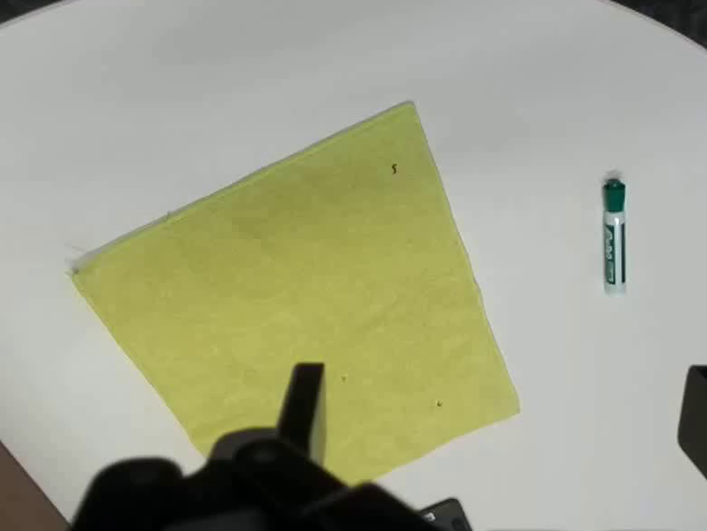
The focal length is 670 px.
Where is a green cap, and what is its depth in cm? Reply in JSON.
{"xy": [613, 188], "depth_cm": 60.6}
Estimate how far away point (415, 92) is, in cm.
53.4
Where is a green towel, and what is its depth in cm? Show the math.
Pixel: (306, 268)
Endpoints: (163, 397), (466, 254)
Apparent size = sqrt((466 - 163)^2 + (397 - 254)^2) = 335 px
Real size: about 31.9 cm
Distance = focal length * real size / apparent size = 670 * 31.9 / 335 = 63.8 cm
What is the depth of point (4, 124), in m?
0.494
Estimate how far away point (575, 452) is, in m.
0.786
